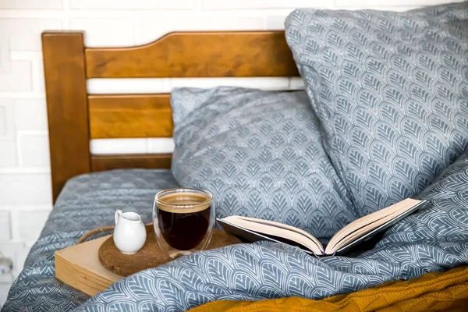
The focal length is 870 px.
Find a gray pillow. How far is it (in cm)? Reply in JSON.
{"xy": [258, 156], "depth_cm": 159.4}
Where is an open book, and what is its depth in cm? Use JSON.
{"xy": [311, 242], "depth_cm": 130.2}
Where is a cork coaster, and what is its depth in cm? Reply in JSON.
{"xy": [148, 253], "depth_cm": 133.3}
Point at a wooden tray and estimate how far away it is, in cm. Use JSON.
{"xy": [113, 260], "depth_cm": 128.6}
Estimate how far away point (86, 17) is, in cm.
192.9
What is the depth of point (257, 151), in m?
1.60
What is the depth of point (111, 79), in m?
1.96
